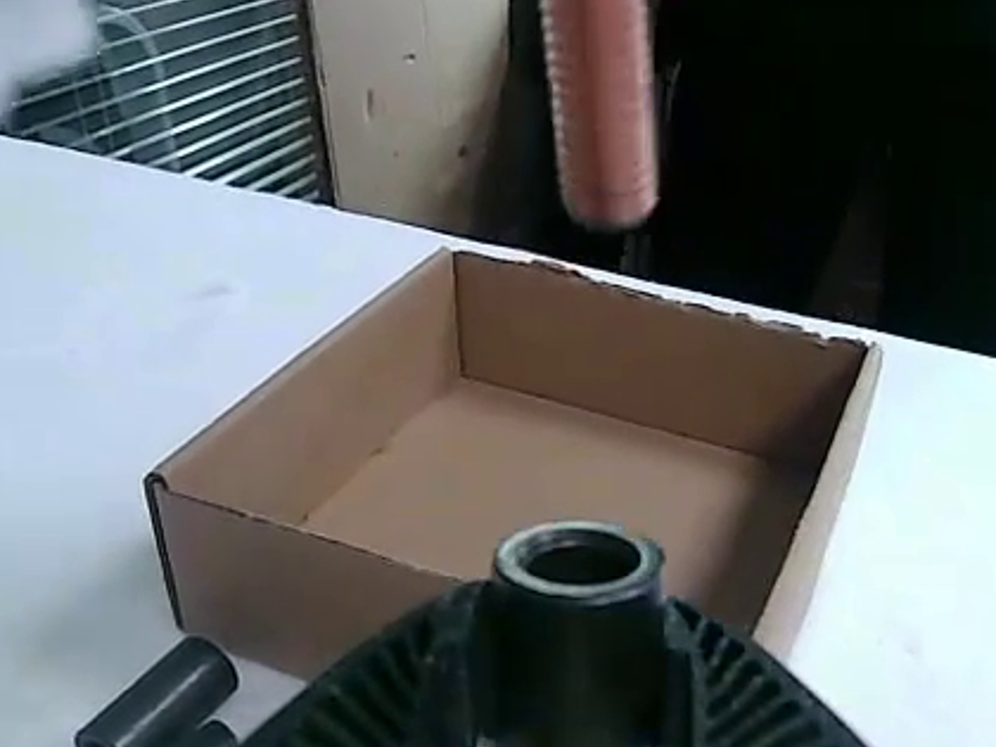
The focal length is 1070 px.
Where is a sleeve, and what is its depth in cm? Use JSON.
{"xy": [579, 688], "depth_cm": 11.8}
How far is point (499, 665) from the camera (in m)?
0.123
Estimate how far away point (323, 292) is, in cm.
44.6
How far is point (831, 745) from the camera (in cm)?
10.1
